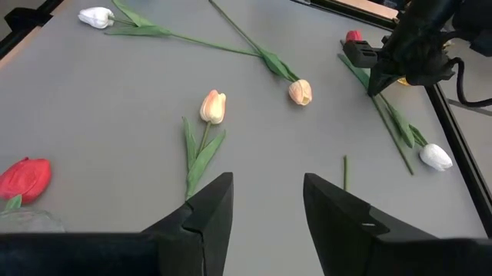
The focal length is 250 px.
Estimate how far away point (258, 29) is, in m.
0.50
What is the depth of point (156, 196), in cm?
27.7
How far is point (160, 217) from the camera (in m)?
0.27
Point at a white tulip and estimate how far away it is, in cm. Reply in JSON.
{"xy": [435, 156], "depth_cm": 39.0}
